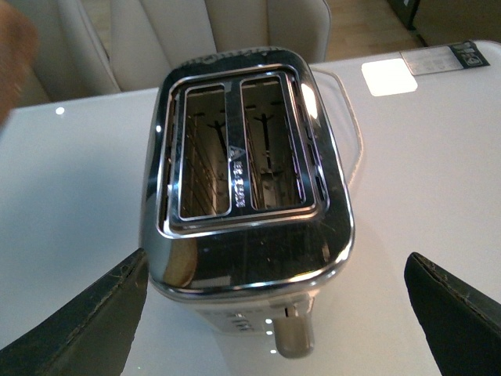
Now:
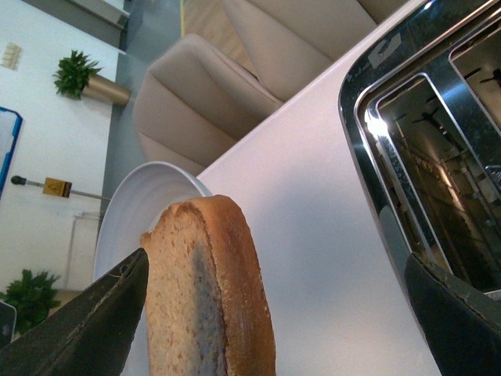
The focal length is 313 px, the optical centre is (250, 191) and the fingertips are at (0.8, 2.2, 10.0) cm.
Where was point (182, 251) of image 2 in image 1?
out of view
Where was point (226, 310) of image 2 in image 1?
out of view
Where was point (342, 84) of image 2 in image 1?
[172, 71]
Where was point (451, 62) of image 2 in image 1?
[240, 88]
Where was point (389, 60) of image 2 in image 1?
[208, 67]
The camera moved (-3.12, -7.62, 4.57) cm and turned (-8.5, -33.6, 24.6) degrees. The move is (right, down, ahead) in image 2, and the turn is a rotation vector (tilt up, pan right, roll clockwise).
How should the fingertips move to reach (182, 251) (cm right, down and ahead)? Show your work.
In image 1: out of view, so can't triangulate
Estimated depth ≈ 13.9 cm
Right of the camera = (x − centre x) × depth / focal length = (182 − 250) × 13.9 / 313 = -3.0 cm
Down from the camera = (y − centre y) × depth / focal length = (251 − 191) × 13.9 / 313 = 2.7 cm
Offset = (right, down, depth) − fingertips = (-3.0, 2.7, 13.9) − (0.8, 2.2, 10.0) = (-3.8, 0.5, 3.9) cm
Between the fingers? no
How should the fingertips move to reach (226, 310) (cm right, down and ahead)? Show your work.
In image 1: out of view, so can't triangulate
Estimated depth ≈ 9.6 cm
Right of the camera = (x − centre x) × depth / focal length = (226 − 250) × 9.6 / 313 = -0.7 cm
Down from the camera = (y − centre y) × depth / focal length = (310 − 191) × 9.6 / 313 = 3.6 cm
Offset = (right, down, depth) − fingertips = (-0.7, 3.6, 9.6) − (0.8, 2.2, 10.0) = (-1.5, 1.4, -0.4) cm
Between the fingers? maybe
